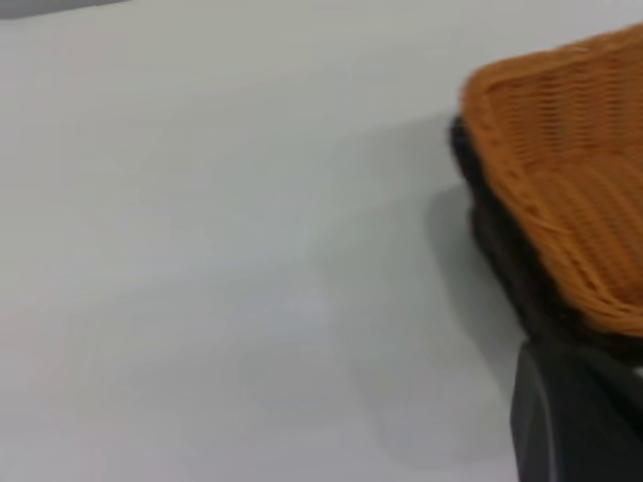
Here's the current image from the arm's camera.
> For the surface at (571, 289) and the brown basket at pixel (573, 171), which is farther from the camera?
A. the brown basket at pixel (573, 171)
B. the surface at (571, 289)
A
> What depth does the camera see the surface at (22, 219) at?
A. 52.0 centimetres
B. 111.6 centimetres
A
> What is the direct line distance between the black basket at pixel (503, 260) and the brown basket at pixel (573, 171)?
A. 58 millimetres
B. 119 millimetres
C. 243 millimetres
B
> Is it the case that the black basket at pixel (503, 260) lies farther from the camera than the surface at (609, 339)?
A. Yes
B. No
A
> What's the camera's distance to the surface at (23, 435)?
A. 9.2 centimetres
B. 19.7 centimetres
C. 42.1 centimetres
C
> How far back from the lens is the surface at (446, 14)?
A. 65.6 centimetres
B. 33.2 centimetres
A
